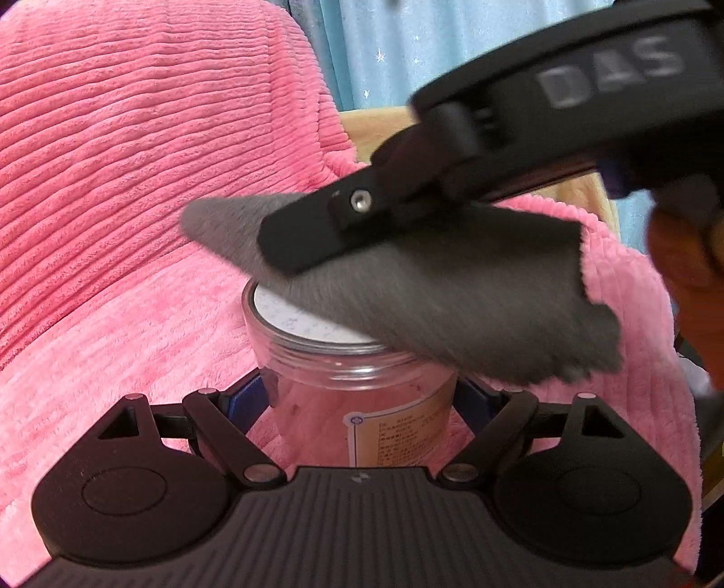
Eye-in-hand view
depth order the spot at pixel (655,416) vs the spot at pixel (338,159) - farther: The spot at pixel (338,159).
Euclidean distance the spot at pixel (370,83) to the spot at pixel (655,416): 27.1 inches.
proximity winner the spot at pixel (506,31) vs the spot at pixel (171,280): The spot at pixel (171,280).
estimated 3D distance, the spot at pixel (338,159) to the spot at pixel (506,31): 15.8 inches.
